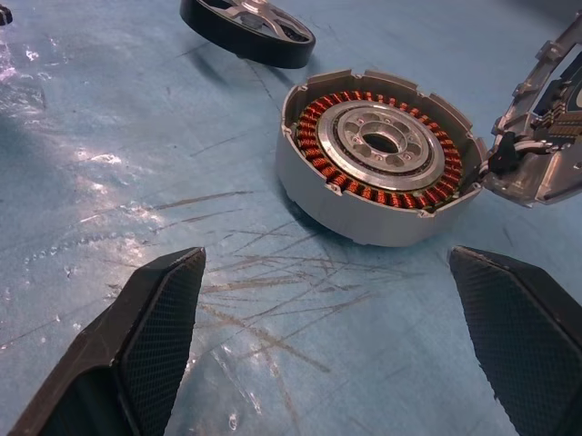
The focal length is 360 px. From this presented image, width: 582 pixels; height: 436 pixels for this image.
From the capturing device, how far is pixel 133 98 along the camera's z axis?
20.4 centimetres

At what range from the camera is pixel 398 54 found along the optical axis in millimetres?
300

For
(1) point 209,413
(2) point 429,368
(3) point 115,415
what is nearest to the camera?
(3) point 115,415

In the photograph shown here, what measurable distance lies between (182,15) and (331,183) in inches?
5.88

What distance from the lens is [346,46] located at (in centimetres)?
29.1

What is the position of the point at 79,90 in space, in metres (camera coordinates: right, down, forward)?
(-0.117, -0.073, 0.199)

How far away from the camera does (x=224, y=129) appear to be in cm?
19.8

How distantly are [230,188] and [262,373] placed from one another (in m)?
0.085

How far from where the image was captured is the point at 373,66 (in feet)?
0.920

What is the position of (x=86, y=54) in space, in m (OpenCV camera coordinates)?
(-0.123, -0.101, 0.216)

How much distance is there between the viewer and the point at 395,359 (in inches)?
5.33

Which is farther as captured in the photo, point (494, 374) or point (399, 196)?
point (399, 196)

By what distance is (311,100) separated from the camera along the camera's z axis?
18.6 centimetres

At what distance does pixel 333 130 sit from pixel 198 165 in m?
0.068

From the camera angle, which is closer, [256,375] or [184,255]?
[184,255]

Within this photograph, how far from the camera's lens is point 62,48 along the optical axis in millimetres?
215

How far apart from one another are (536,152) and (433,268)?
0.063 meters

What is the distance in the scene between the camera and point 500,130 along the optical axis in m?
0.154

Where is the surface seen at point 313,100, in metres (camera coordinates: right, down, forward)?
(0.013, -0.062, 0.186)

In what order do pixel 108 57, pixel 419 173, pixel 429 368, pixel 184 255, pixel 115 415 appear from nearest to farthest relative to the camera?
1. pixel 115 415
2. pixel 184 255
3. pixel 429 368
4. pixel 419 173
5. pixel 108 57

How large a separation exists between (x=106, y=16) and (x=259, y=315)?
0.772ft

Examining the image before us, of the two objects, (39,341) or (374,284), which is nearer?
(39,341)

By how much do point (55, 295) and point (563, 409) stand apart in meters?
0.146
